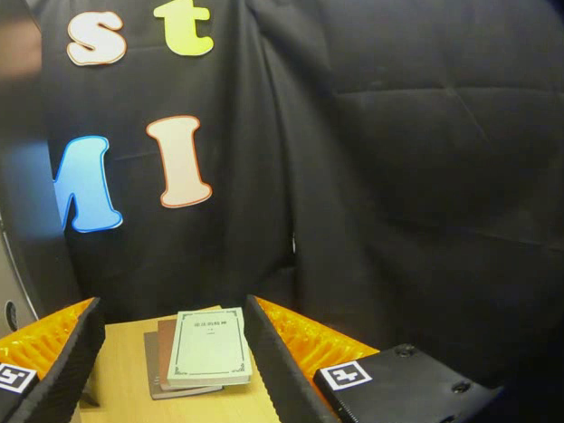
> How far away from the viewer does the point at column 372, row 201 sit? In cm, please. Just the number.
77.9
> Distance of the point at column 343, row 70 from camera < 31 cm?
no
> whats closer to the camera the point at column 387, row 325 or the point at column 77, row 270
point at column 77, row 270
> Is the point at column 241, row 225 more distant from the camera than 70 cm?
yes
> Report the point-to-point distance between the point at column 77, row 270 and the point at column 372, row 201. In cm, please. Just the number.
86.3
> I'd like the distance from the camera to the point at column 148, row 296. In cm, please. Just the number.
83.2
